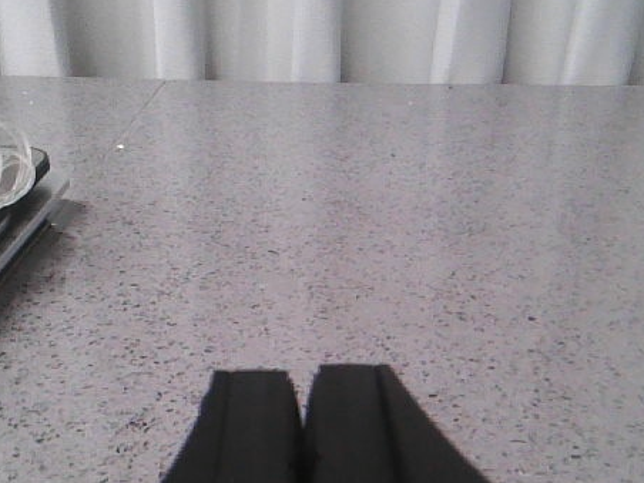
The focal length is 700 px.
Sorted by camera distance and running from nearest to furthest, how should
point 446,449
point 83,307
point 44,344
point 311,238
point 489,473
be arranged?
point 446,449 → point 489,473 → point 44,344 → point 83,307 → point 311,238

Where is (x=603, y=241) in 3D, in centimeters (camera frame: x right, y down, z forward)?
(15.0, 0.0, 38.5)

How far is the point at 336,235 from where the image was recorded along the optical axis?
38.0 centimetres

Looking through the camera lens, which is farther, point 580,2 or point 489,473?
point 580,2

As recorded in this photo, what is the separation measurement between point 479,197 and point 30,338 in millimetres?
272

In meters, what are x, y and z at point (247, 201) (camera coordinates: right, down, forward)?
(-0.045, -0.024, 0.418)

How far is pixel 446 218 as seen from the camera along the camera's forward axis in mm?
406

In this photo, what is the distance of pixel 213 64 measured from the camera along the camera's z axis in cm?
70.5

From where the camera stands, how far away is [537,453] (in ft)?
0.784

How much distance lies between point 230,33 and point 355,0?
0.128 meters

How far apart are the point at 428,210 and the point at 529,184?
8.2 centimetres

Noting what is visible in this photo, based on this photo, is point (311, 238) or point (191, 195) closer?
point (311, 238)

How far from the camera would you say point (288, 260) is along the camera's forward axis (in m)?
0.353

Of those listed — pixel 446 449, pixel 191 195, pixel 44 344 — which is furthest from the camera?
pixel 191 195

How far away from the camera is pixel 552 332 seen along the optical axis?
304 mm

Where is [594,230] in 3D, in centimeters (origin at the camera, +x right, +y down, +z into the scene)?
(15.0, -0.6, 39.8)

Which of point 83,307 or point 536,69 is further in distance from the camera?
point 536,69

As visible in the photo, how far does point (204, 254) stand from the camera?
35.6 cm

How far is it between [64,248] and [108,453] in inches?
6.12

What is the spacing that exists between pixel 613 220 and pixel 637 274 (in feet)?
0.212

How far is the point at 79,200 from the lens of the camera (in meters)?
0.412

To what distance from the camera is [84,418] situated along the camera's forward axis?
244 millimetres

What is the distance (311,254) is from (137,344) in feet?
0.358
